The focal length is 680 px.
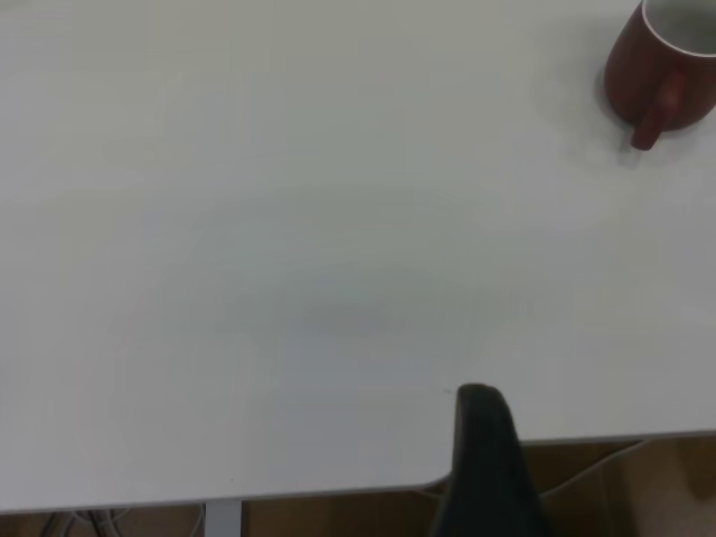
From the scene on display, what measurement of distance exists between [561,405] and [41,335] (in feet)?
1.210

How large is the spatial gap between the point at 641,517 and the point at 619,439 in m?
0.894

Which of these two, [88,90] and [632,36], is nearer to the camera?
[632,36]

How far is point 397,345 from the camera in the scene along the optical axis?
0.492 metres

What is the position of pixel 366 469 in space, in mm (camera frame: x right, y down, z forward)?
(0, 128, 455)

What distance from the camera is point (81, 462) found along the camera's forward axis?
17.95 inches

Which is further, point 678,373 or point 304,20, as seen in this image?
point 304,20

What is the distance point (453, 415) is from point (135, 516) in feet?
4.245

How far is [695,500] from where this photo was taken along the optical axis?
125.2cm

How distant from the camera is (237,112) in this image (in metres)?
0.579

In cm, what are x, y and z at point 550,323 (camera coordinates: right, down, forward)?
(13.5, 3.4, 50.0)

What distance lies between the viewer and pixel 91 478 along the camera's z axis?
452 millimetres

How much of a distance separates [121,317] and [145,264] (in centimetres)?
4.4

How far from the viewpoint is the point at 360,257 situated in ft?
1.711

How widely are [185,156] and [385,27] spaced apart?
0.709ft

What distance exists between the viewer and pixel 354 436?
1.523 feet

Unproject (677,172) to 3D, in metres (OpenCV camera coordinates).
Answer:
(0.250, -0.084, 0.556)

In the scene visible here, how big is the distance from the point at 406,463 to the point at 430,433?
366 mm

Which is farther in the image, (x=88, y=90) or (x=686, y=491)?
(x=686, y=491)

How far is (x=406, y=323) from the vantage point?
19.65 inches

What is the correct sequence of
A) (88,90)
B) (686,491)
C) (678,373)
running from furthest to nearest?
1. (686,491)
2. (88,90)
3. (678,373)

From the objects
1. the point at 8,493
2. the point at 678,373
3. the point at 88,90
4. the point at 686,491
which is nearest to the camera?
the point at 8,493

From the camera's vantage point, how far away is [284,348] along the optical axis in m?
0.491
